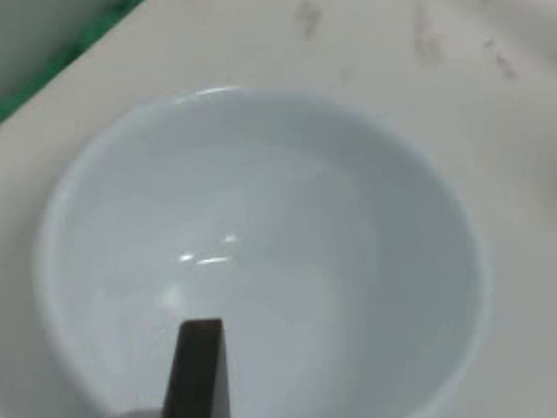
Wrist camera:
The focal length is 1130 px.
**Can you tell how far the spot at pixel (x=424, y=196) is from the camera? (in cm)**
Roughly 38.8 cm from the viewpoint.

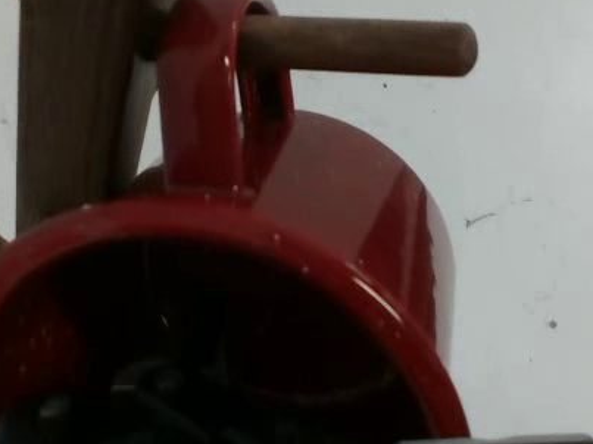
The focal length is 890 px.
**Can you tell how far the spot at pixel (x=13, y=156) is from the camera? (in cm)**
Roughly 44.8 cm from the viewpoint.

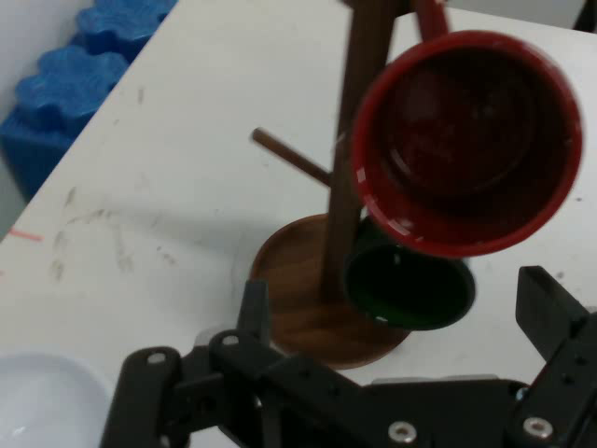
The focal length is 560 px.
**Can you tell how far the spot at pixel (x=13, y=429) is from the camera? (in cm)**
Roughly 38.9 cm from the viewpoint.

